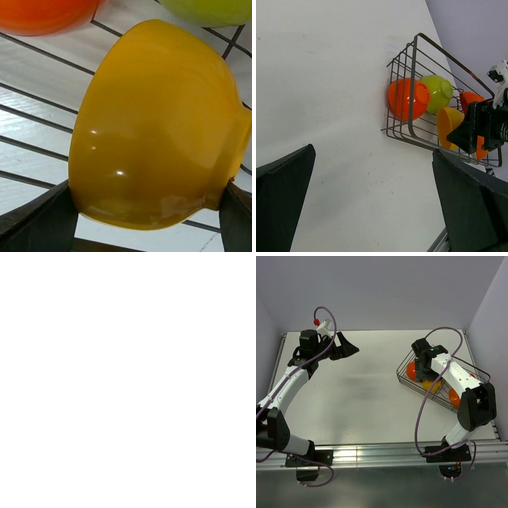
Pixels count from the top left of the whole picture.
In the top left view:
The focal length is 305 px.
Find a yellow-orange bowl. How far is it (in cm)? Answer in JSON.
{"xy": [153, 128], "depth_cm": 11.4}
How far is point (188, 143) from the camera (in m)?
0.12
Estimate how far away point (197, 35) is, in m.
0.23
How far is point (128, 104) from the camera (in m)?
0.11
